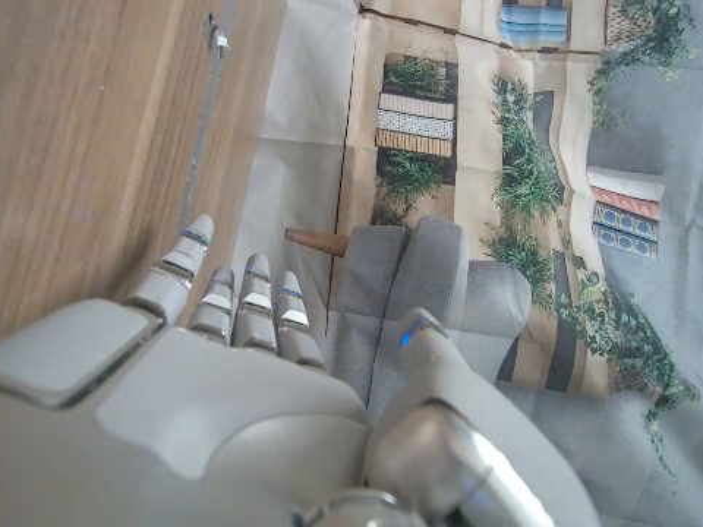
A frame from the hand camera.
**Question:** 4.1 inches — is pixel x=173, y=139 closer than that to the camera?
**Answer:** No

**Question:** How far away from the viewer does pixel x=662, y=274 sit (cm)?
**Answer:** Approximately 62.9 centimeters

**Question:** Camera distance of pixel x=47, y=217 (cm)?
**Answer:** Approximately 9.8 centimeters

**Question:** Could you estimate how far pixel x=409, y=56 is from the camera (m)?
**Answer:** Approximately 0.568 meters

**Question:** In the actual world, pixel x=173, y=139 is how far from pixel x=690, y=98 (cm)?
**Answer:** Approximately 83.2 centimeters

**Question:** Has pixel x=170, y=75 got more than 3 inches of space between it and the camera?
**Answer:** Yes

